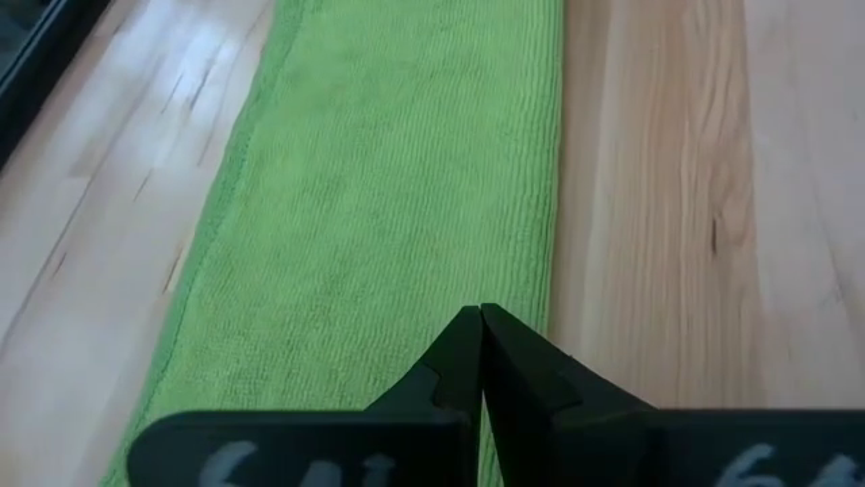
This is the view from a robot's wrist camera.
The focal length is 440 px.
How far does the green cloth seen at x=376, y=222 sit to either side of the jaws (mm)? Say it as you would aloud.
Left thirty-two millimetres
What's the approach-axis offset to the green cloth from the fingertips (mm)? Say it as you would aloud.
Fifty-eight millimetres
